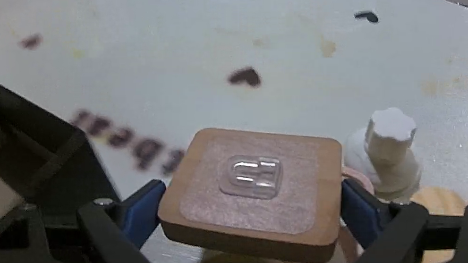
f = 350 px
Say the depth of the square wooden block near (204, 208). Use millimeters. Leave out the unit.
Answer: 114
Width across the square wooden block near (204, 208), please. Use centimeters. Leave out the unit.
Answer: 6.0
